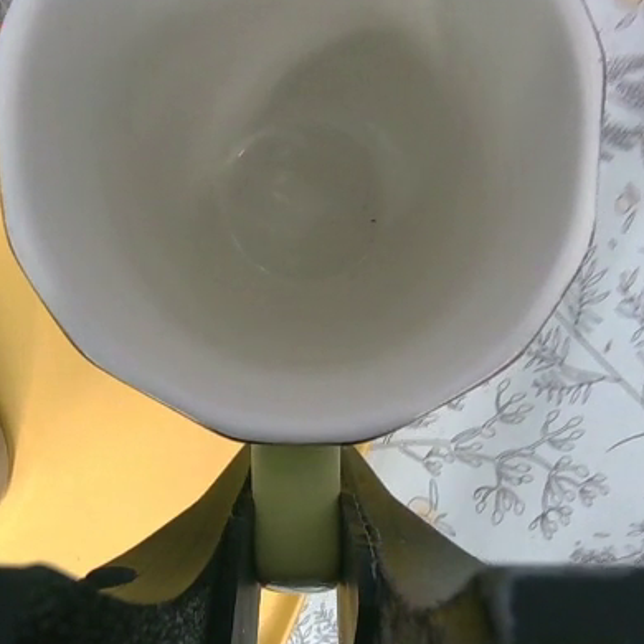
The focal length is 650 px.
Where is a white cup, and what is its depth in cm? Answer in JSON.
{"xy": [288, 288], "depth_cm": 13.0}
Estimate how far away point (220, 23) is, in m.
0.108
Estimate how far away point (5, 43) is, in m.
0.089
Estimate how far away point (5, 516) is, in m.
0.258
